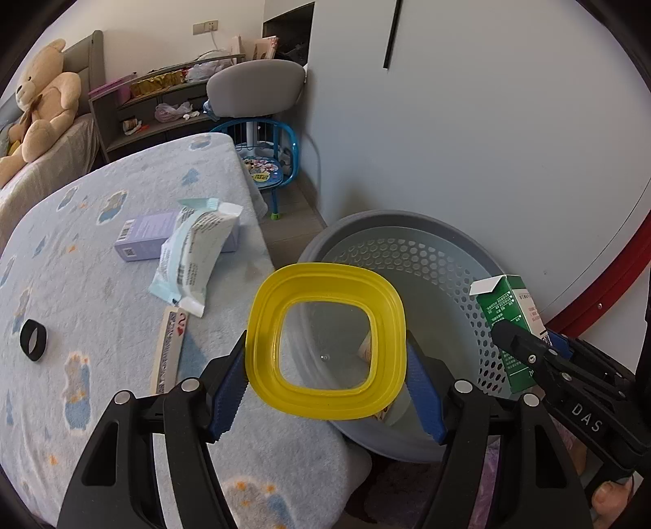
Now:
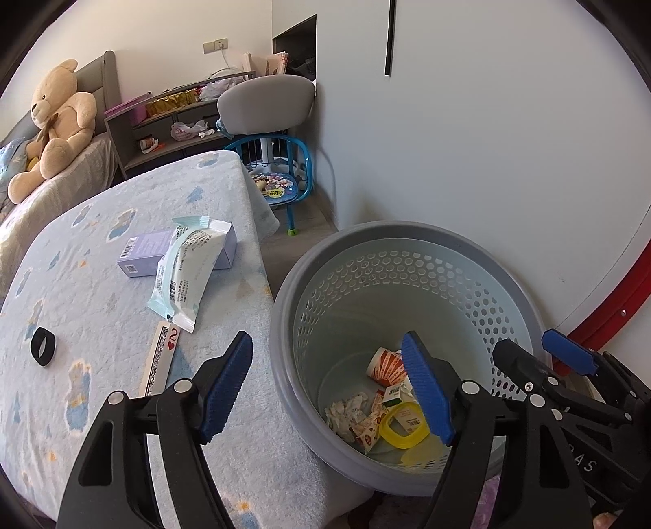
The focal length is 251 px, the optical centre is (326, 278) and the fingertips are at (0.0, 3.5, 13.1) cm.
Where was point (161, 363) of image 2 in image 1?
[171, 349]
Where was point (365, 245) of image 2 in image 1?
[366, 232]
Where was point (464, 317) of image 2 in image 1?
[453, 302]
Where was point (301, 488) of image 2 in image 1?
[325, 463]
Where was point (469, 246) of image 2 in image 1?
[460, 236]
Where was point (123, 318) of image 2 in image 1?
[123, 304]
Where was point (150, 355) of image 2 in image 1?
[159, 342]
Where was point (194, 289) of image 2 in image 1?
[202, 272]
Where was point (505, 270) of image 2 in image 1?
[494, 261]
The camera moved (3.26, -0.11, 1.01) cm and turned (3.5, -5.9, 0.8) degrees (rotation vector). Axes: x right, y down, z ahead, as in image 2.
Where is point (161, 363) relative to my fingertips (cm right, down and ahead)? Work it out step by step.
Match in image 1: (171, 349)
Lens distortion: too large to triangulate
Estimated depth: about 17.1 cm
Right of the camera: about -14.1 cm
Down from the camera: about 7.3 cm
Offset = (right, down, depth) - fingertips = (-14.1, 7.3, 17.1) - (0.0, 3.5, 13.1) = (-14.1, 3.8, 4.0) cm
Would closing now pinch that exact spot? no
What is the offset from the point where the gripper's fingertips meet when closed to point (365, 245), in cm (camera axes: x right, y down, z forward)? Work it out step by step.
Match in image 1: (366, 232)
Lens distortion: small
With the camera's turn undone = (366, 232) rotated by (-3.5, 5.9, -0.8) degrees = (392, 246)
Parallax in x = 392 - 365 = 27 px
Pixels from centre = 392 - 326 = 66 px
Depth = (focal length * move right - pixels from centre * move ahead) / parallax = (251 * 3.26 - 66 * 1.01) / 27 = (818.26 - 66.66) / 27 = 751.6 / 27 = 27.8 cm
Right of the camera = (x - centre x) * depth / focal length = (365 - 326) * 27.8 / 251 = 4.3 cm
Down from the camera = (y - centre y) * depth / focal length = (245 - 278) * 27.8 / 251 = -3.7 cm
Offset = (right, down, depth) - fingertips = (4.3, -3.7, 27.8) - (0.0, 3.5, 13.1) = (4.3, -7.2, 14.7) cm
Would closing now pinch that exact spot? no
